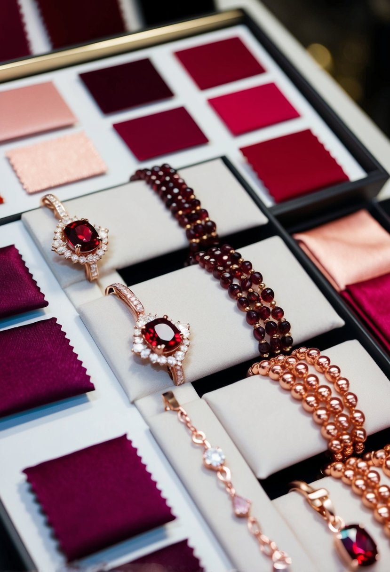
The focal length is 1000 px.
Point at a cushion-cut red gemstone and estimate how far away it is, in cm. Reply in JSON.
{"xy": [162, 334], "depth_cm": 24.0}
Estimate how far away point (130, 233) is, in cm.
26.6
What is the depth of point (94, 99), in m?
0.307
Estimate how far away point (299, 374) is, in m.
0.244
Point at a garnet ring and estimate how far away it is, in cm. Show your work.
Location: (156, 335)
Endpoints: (114, 283), (183, 382)
Size in pixels = √((183 − 114)² + (382 − 283)²) = 121 px
Real size ≈ 2.9 cm
Distance = focal length × real size ÷ size in pixels = 1000 × 2.9 ÷ 121 = 24.0 cm
